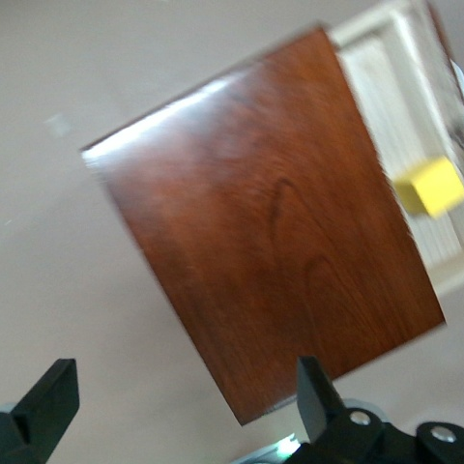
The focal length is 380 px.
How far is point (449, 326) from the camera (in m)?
0.629
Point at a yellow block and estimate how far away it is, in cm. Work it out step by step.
Location: (430, 188)
Endpoints: (417, 167), (443, 212)
Size in the image = sqrt((443 - 417)^2 + (212 - 167)^2) = 52 px
True size: about 6.0 cm
Depth = focal length * true size / size in the image = 380 * 6.0 / 52 = 43.8 cm
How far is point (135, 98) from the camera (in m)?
0.541
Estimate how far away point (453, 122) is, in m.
0.408
